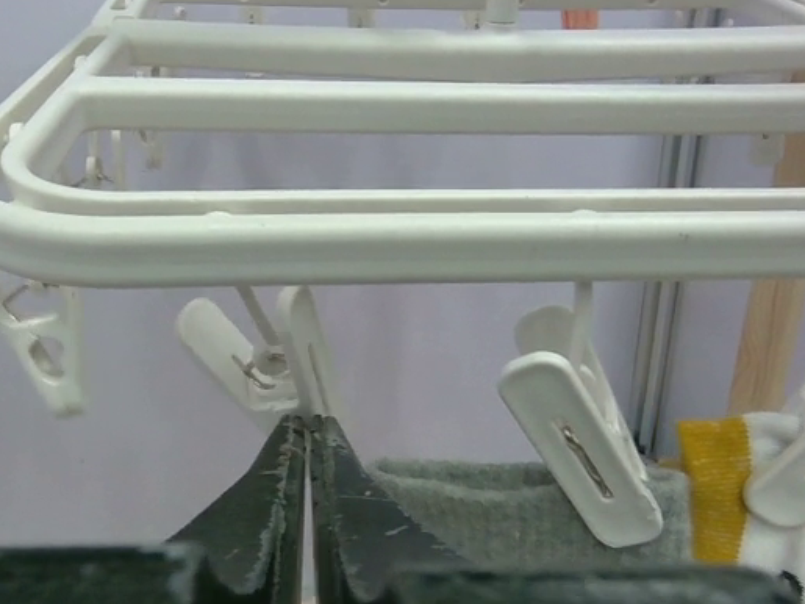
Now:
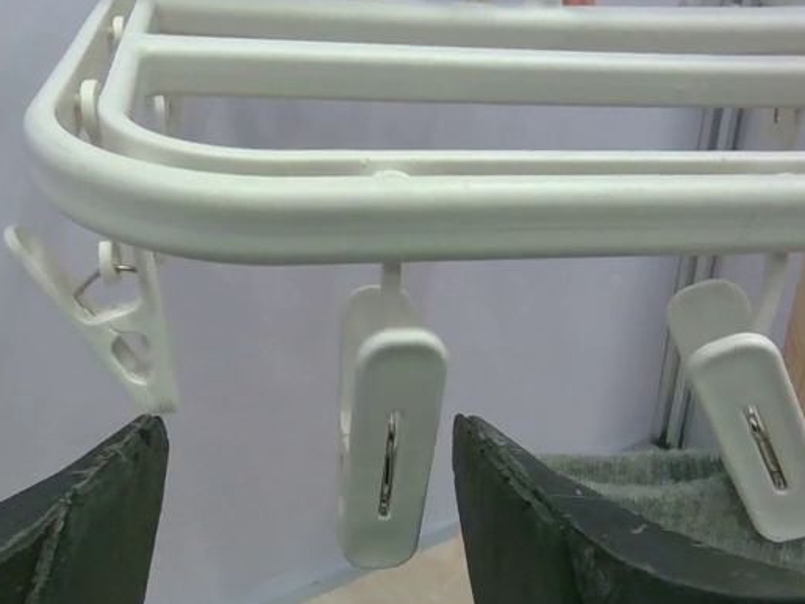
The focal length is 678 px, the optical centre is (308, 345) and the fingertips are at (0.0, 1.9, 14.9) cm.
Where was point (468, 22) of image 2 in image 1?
[414, 50]
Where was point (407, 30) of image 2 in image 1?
[360, 63]
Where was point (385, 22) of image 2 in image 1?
[334, 52]
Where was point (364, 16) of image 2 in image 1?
[315, 47]
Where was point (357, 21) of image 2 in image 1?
[308, 52]
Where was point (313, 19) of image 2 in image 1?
[271, 52]
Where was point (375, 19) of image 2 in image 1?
[325, 50]
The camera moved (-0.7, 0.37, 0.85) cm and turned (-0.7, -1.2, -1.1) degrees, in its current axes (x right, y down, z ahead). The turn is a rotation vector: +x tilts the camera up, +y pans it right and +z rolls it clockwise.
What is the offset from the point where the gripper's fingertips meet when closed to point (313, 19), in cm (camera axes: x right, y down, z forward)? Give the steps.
In image 1: (271, 52)
Lens distortion: small
With the camera's turn undone = (271, 52) rotated by (0.7, 1.2, 1.1) degrees = (291, 42)
Parallax in y = 42 - 19 = 23 px
Pixels from centre = 42 - 345 = -303 px
Depth = (focal length × move down - pixels from centre × move ahead) / parallax = (678 × 0.37 - (-303) × 0.85) / 23 = (250.86 - (-257.55)) / 23 = 508.41 / 23 = 22.1 cm
Right of the camera = (x - centre x) × depth / focal length = (313 - 308) × 22.1 / 678 = 0.2 cm
Down from the camera = (y - centre y) × depth / focal length = (19 - 345) × 22.1 / 678 = -10.6 cm
From the fingertips = (right, down, depth) - fingertips = (0.2, -10.6, 22.1) - (0.0, 1.9, 14.9) = (0.2, -12.5, 7.2) cm
Would the fingertips close on that exact spot? no
